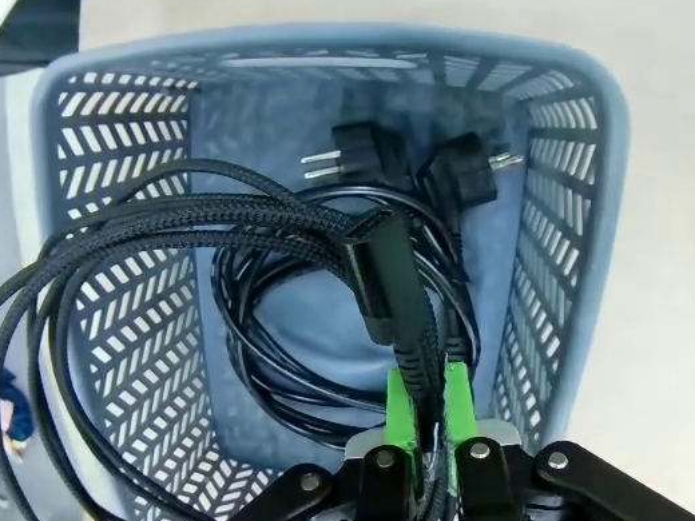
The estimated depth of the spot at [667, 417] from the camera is 28 centimeters.
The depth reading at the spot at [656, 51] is 22 centimeters.
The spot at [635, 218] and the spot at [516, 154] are 8 centimeters apart.
